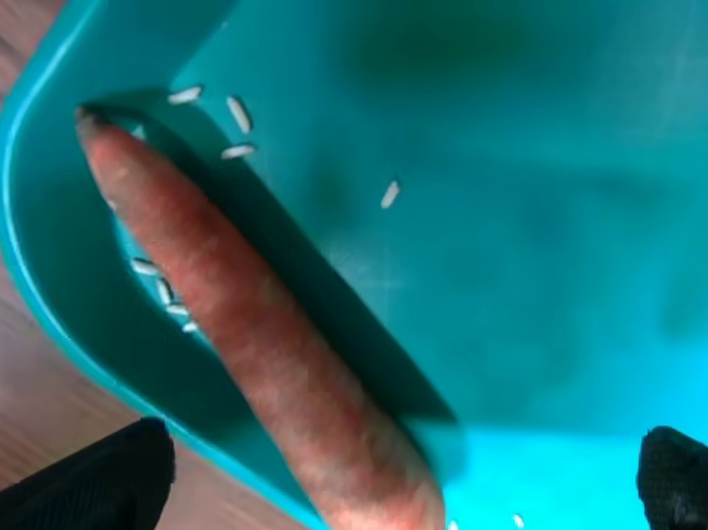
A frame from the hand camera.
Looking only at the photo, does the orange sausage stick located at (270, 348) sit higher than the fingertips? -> yes
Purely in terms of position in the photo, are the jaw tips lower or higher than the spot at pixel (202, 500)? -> higher
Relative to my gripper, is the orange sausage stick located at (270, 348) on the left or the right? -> left
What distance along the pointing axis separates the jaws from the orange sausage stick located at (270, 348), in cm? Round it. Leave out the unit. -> 1
